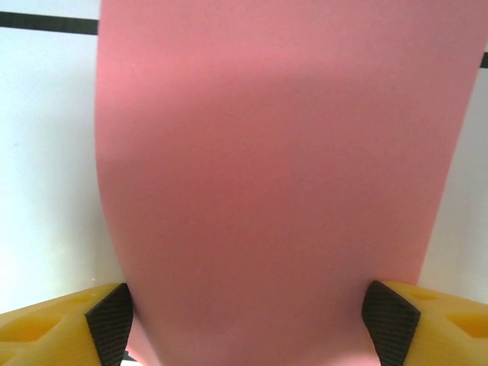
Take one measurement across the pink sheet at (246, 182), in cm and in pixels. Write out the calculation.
Real size: about 9.9 cm
Edge pixels: (100, 182), (444, 182)
Size in pixels = 444 - 100 = 344 px
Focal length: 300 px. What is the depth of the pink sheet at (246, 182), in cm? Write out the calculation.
Depth = focal length * real size / size in pixels = 300 * 9.9 / 344 = 8.6 cm
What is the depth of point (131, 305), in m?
0.093
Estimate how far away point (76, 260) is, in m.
0.094
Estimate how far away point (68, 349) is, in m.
0.062
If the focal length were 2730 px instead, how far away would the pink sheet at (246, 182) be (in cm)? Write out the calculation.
Depth = focal length * real size / size in pixels = 2730 * 9.9 / 344 = 78.6 cm
